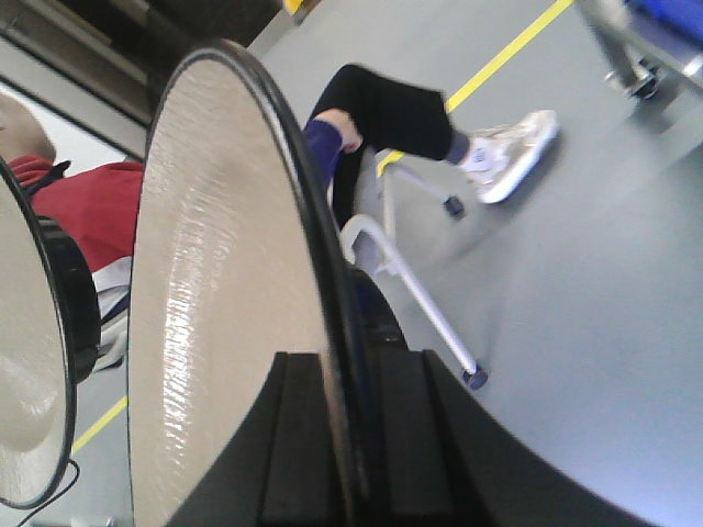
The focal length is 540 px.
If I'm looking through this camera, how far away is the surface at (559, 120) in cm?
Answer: 154
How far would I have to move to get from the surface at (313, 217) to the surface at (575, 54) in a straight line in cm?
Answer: 176
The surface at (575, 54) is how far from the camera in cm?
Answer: 163
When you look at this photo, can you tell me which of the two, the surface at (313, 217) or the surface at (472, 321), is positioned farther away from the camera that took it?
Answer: surface at (472, 321)
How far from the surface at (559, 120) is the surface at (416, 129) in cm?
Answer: 49
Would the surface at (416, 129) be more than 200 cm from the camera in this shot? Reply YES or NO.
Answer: NO.
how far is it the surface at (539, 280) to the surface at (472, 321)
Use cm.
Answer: 19
